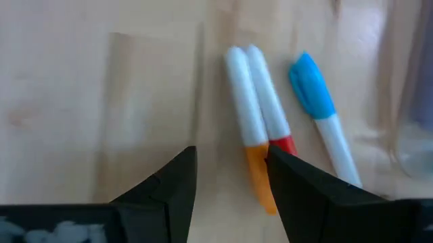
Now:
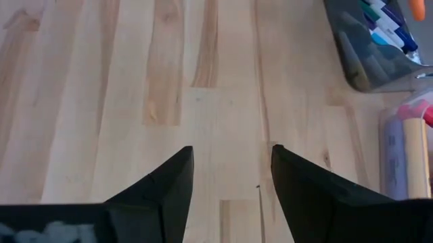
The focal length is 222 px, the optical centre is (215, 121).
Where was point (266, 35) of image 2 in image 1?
out of view
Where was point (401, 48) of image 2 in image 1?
out of view
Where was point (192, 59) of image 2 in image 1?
out of view
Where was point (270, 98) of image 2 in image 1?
out of view
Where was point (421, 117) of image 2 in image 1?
out of view
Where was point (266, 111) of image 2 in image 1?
out of view
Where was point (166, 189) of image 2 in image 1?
on the gripper
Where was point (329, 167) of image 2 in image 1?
[328, 15]
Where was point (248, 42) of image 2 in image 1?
out of view
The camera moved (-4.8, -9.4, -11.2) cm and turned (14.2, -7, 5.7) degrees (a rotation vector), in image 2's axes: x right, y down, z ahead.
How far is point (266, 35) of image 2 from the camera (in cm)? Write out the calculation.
Match in image 1: out of view, so can't triangulate
Depth ≈ 29.9 cm
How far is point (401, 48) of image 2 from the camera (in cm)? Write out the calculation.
Match in image 1: out of view, so can't triangulate
Depth ≈ 30.6 cm
